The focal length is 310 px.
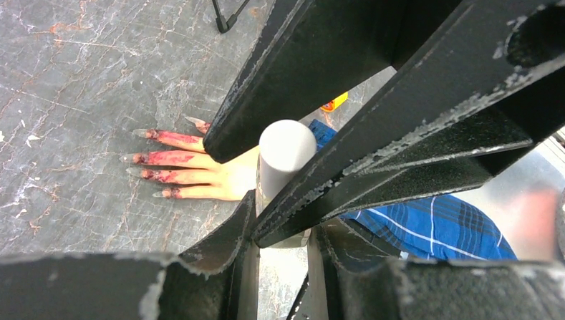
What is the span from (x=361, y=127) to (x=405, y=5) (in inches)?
2.26

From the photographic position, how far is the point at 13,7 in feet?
1.111

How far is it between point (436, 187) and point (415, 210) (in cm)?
36.4

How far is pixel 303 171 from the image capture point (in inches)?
3.06

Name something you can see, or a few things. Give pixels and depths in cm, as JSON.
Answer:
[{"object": "grey table", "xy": [66, 64], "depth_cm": 34.3}]

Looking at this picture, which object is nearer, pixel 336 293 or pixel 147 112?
pixel 336 293

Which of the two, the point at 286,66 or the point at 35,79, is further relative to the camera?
the point at 35,79

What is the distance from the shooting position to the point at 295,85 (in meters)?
0.098

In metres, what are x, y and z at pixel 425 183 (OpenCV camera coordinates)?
(0.046, 0.008, 0.098)

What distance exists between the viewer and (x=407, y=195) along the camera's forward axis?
0.097 metres

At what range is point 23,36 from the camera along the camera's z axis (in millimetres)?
334

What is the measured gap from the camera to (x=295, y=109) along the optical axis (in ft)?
0.354

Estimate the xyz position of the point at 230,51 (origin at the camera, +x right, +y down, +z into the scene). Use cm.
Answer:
(-7.3, -15.3, 43.6)

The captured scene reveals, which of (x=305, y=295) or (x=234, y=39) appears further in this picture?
(x=234, y=39)

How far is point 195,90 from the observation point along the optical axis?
15.62 inches

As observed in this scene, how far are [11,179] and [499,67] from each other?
0.381m

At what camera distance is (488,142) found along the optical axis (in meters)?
0.079

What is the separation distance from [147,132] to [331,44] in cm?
30.2
